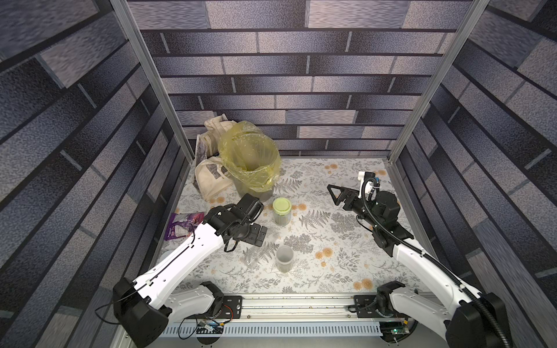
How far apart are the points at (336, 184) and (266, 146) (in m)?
0.429
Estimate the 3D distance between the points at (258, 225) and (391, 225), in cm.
40.9
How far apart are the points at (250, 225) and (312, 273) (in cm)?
35.5
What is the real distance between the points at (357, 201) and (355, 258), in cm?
32.0
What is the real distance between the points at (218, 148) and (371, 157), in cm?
89.4
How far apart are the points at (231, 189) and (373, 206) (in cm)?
71.5
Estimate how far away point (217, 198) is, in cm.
105.5
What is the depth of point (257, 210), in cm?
60.7
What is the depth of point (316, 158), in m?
1.240
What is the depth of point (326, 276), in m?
0.822
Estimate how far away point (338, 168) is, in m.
1.188
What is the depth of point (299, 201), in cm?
104.9
